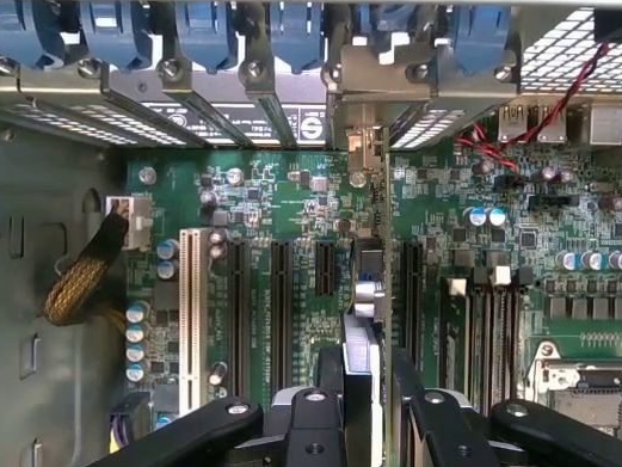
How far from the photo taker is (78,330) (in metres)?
0.200

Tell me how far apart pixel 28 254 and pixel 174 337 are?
8.2 cm

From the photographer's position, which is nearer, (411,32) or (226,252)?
(411,32)

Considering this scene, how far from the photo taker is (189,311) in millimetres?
217

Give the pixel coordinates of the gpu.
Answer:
[367, 284]

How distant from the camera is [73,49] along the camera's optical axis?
11.3 centimetres

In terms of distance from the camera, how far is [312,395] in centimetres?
11.1

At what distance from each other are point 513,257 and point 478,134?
6.2 cm

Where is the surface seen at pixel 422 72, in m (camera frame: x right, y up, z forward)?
(0.027, 0.040, 0.113)

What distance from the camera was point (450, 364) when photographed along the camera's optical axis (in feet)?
0.739

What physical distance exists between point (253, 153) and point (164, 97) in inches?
3.68

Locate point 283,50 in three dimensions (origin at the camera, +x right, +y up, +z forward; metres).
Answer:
(-0.006, 0.041, 0.105)

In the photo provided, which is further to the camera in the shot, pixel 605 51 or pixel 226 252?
pixel 226 252

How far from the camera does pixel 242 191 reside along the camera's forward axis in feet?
0.740

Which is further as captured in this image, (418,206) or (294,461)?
(418,206)

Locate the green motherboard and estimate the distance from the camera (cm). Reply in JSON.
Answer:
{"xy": [294, 195], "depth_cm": 22.5}

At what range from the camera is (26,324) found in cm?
16.8

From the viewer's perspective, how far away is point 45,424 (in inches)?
7.10

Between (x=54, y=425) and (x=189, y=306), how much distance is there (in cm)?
6.8
